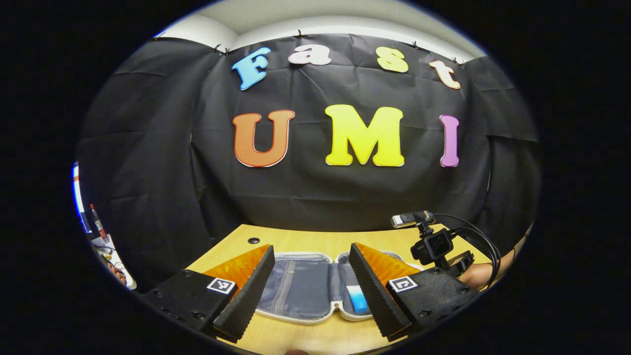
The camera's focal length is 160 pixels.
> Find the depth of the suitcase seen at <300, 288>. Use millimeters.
285mm.
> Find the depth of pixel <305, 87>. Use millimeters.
596mm.
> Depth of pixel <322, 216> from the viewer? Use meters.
0.659m.
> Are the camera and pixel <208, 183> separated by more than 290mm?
Yes.
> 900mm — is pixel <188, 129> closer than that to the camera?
Yes.
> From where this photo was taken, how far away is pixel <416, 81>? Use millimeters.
512mm.
